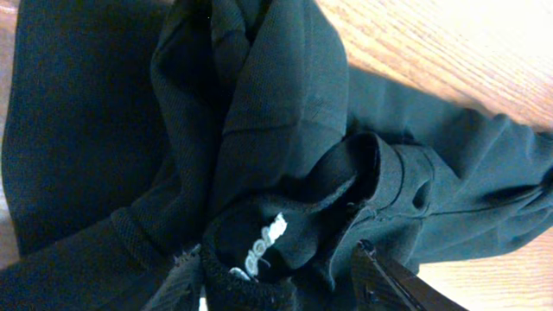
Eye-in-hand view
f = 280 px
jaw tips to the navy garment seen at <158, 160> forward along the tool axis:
54 mm
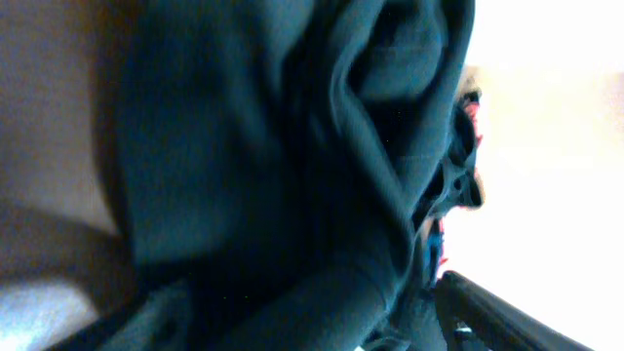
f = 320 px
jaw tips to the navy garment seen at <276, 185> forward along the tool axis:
16 mm
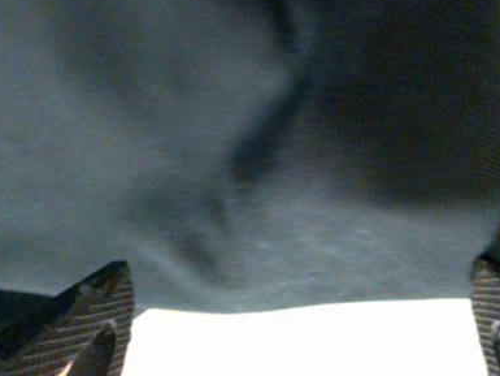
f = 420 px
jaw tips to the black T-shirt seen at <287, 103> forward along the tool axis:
20 mm
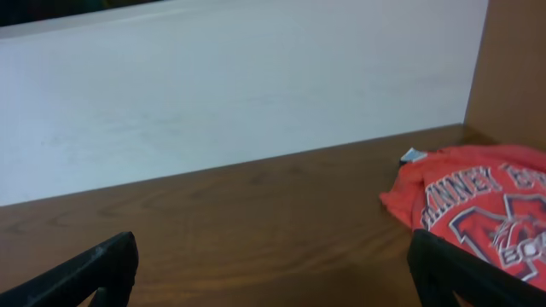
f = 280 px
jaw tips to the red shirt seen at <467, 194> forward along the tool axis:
272 mm
